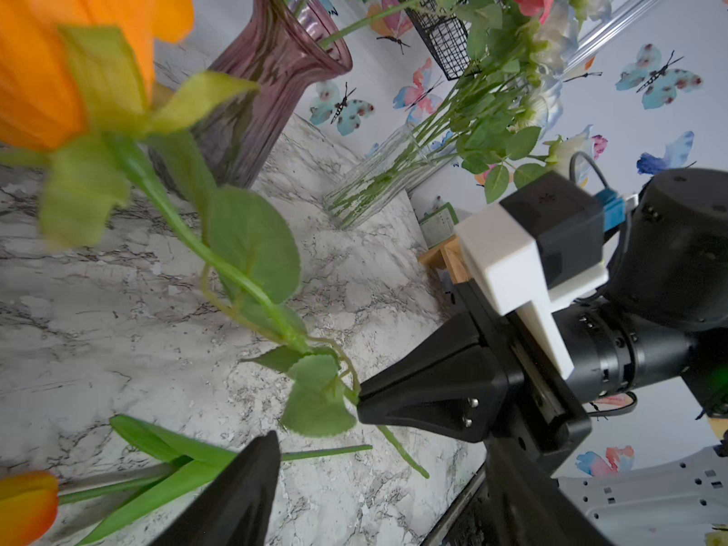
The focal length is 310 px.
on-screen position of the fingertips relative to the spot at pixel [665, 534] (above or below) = above
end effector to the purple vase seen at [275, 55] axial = 23.8 cm
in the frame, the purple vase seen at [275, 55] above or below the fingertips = above
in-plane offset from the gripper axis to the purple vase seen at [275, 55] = 8.6 cm to the left / 12.7 cm up
